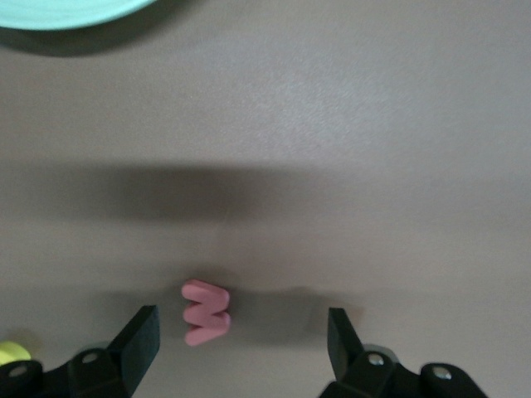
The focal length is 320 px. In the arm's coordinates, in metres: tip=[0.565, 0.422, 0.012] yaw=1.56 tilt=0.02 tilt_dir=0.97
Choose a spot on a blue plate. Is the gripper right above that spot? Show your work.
Blue plate: pixel (19, 14)
Spot straight below the gripper: (247, 301)
Gap right in the image ~ -0.101 m
Gap up in the image ~ 0.146 m
Image right, in the arm's axes = (cos(yaw), sin(yaw)) = (cos(1.56), sin(1.56)) = (0.011, 1.000)
Image up, in the arm's axes = (-sin(yaw), cos(yaw)) = (-1.000, 0.011)
Move = gap right * image right + gap up * image up = -0.101 * (0.011, 1.000) + 0.146 * (-1.000, 0.011) = (-0.147, -0.099) m
New position = tip + move = (0.565, 0.422) + (-0.147, -0.099) = (0.418, 0.323) m
Length of the move = sqrt((-0.147)**2 + (-0.099)**2) = 0.177 m
Lined up (within 0.02 m)? 0.177 >= 0.02, so no
